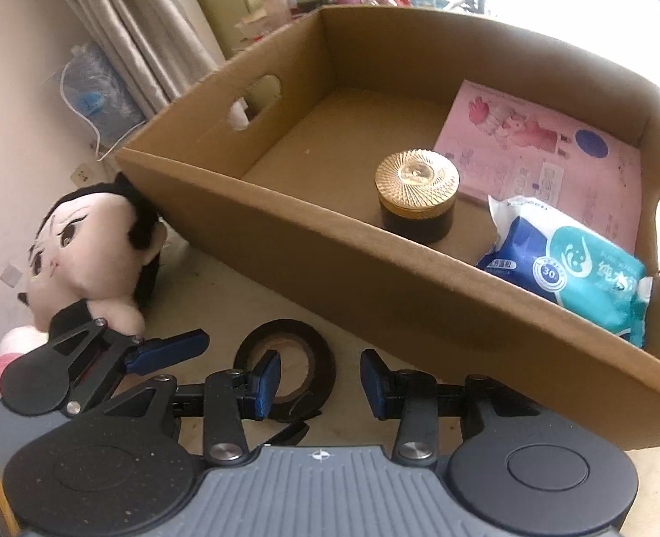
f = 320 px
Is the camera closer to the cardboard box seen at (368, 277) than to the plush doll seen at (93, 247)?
Yes
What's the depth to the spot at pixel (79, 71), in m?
0.615 m
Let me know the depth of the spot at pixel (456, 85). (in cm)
27.9 cm
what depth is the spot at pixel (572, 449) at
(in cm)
4.7 cm
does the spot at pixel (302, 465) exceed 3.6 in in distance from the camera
No
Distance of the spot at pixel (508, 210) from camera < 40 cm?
Yes
